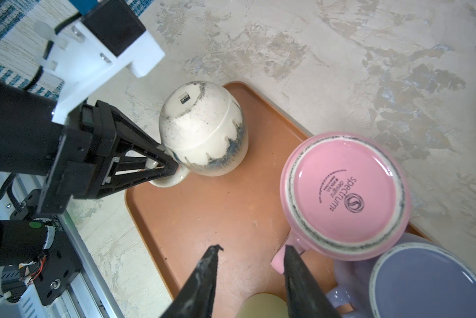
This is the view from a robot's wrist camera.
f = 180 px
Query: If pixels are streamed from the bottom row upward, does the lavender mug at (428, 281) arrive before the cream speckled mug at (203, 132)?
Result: Yes.
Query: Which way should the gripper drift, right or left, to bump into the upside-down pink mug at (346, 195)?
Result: Right.
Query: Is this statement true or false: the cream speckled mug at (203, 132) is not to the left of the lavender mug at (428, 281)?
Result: False.
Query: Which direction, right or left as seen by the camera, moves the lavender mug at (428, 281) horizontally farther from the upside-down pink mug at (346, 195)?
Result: Right.
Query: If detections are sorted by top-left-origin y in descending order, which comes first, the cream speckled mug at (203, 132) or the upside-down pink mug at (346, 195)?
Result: The upside-down pink mug.
